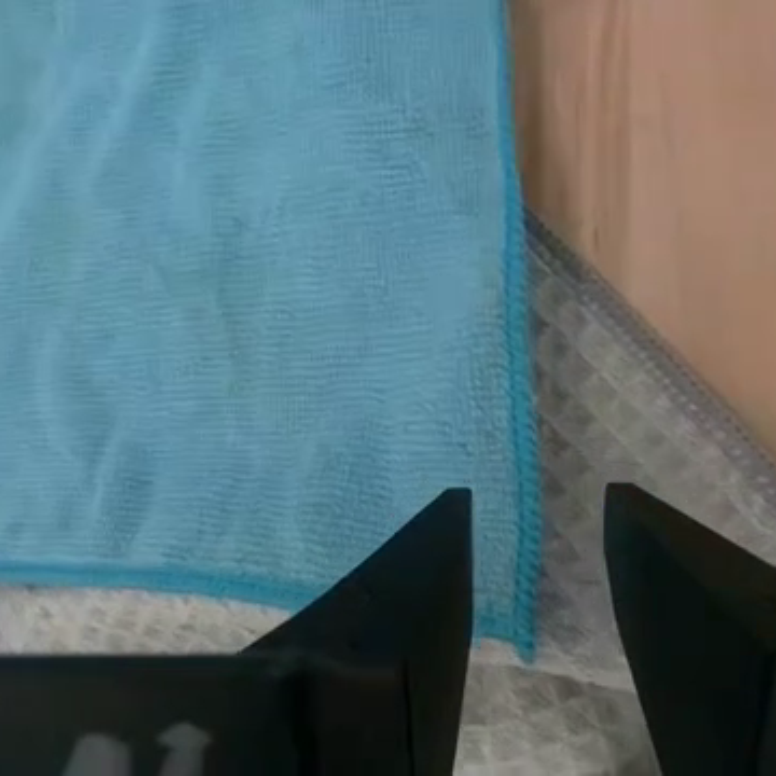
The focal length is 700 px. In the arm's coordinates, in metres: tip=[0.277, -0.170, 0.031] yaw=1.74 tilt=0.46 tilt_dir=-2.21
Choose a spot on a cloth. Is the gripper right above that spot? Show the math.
Cloth: pixel (639, 427)
Spot straight below the gripper: (578, 482)
Gap right in the image ≈ 0.012 m
Gap up in the image ≈ 0.011 m
Image right, in the arm's axes = (cos(yaw), sin(yaw)) = (cos(1.74), sin(1.74)) = (-0.168, 0.986)
Image up, in the arm's axes = (-sin(yaw), cos(yaw)) = (-0.986, -0.168)
Move = gap right * image right + gap up * image up = 0.012 * (-0.168, 0.986) + 0.011 * (-0.986, -0.168) = (-0.013, 0.010) m
Goal = tip + move = (0.277, -0.170) + (-0.013, 0.010) = (0.264, -0.160) m
Length of the move = sqrt((-0.013)^2 + 0.010^2) = 0.016 m
Lined up (within 0.02 m)? 0.016 < 0.02, so yes
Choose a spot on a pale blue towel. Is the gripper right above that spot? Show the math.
Pale blue towel: pixel (149, 283)
Spot straight below the gripper: (578, 482)
Gap right in the image ≈ -0.110 m
Gap up in the image ≈ 0.047 m
Image right, in the arm's axes = (cos(yaw), sin(yaw)) = (cos(1.74), sin(1.74)) = (-0.168, 0.986)
Image up, in the arm's axes = (-sin(yaw), cos(yaw)) = (-0.986, -0.168)
Move = gap right * image right + gap up * image up = -0.110 * (-0.168, 0.986) + 0.047 * (-0.986, -0.168) = (-0.028, -0.116) m
Goal = tip + move = (0.277, -0.170) + (-0.028, -0.116) = (0.249, -0.286) m
Length of the move = sqrt((-0.028)^2 + (-0.116)^2) = 0.119 m
Lined up (within 0.02 m)? 0.119 >= 0.02, so no
